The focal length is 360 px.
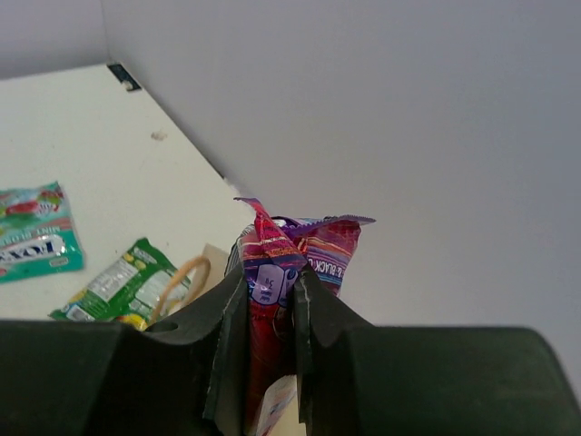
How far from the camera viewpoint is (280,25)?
46.5cm

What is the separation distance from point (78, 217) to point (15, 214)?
8.3 centimetres

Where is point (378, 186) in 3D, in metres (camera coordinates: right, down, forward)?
(0.113, -0.047, 0.459)

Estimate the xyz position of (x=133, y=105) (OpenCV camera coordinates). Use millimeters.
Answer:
(-345, -258, 775)

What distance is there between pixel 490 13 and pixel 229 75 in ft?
1.306

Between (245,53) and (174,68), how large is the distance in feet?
0.762

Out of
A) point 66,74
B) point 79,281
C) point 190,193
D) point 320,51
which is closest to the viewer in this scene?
point 320,51

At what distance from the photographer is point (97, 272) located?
53.8 centimetres

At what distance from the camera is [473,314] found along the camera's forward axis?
0.432 metres

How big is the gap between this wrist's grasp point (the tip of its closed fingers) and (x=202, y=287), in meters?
0.160

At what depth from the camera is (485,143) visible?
1.129 ft

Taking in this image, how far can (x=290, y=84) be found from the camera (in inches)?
19.46

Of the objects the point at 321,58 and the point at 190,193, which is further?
the point at 190,193

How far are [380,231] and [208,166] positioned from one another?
0.398 m

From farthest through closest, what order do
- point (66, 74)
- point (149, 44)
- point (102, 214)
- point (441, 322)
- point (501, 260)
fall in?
point (66, 74)
point (149, 44)
point (102, 214)
point (441, 322)
point (501, 260)

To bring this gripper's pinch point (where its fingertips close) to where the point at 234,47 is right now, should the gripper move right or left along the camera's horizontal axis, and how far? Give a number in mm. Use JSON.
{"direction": "left", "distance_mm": 80}

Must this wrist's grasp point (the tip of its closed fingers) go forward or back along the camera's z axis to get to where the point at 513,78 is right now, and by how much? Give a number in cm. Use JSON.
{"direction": "forward", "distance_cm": 15.6}

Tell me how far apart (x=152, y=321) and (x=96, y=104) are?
0.516m

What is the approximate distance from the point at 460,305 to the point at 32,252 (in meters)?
0.590

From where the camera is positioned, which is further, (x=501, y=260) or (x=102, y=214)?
(x=102, y=214)

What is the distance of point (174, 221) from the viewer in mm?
630

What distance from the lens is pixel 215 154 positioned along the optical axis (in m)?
0.719

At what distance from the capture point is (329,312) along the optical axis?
0.086 meters

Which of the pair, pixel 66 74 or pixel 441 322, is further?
pixel 66 74

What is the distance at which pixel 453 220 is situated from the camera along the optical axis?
1.320ft

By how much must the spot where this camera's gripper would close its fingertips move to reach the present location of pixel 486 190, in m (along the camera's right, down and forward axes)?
(0.206, -0.050, 0.212)

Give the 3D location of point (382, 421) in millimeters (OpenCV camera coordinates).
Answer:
(8, 16, 29)
